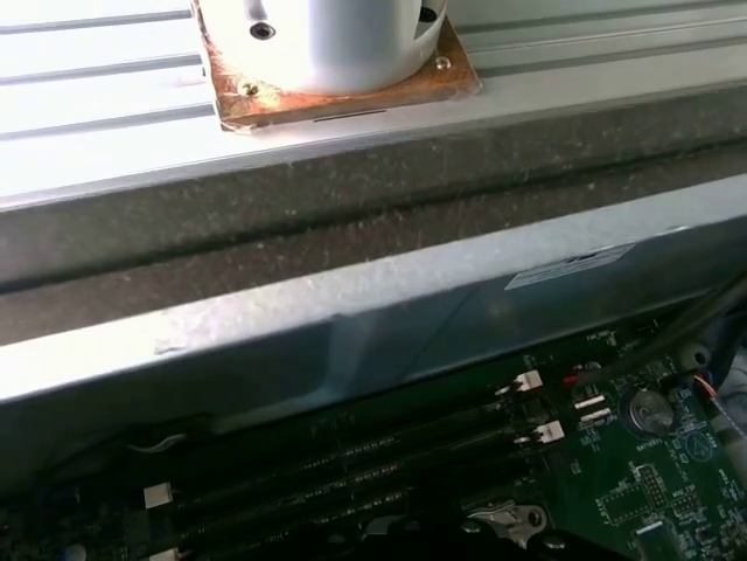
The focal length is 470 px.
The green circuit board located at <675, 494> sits 193 mm from the camera.
